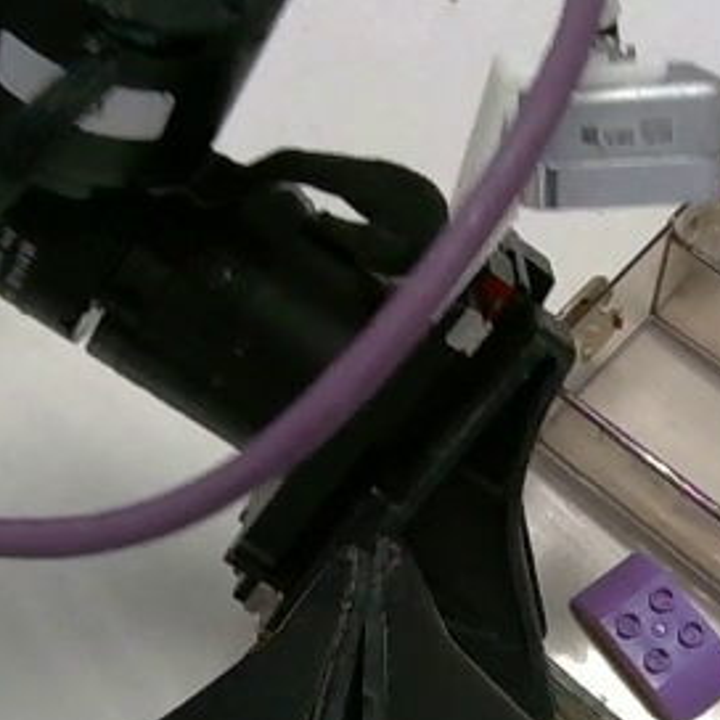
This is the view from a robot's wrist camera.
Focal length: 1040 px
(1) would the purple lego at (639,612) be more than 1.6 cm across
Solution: yes
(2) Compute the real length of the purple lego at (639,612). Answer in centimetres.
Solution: 6.1 cm
